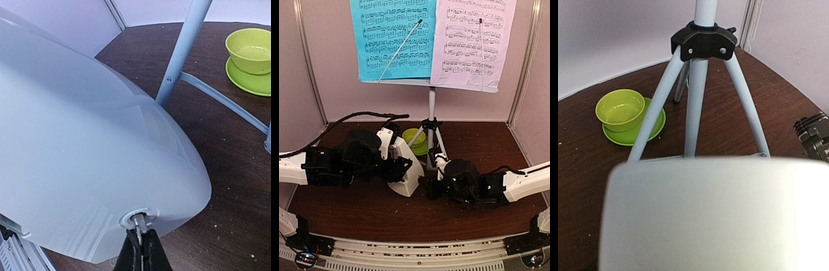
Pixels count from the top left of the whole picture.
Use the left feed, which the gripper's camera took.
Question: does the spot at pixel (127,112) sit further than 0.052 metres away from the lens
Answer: yes

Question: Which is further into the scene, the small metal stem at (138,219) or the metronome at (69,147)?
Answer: the small metal stem

